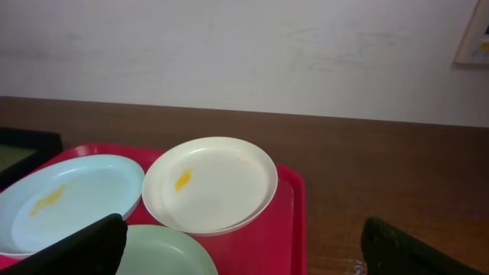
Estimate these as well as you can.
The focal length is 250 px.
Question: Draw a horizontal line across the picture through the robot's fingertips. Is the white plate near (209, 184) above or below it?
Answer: In the picture, the white plate near (209, 184) is above the robot's fingertips.

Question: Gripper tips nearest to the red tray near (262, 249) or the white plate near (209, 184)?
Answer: The red tray is nearer.

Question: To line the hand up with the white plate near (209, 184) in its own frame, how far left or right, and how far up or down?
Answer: You'd move 5.0 cm left and 14.5 cm down.

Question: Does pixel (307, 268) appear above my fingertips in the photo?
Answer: No.

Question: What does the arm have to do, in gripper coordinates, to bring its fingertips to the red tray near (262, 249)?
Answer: Move 2.2 cm right, 16.2 cm down and 13.1 cm forward.

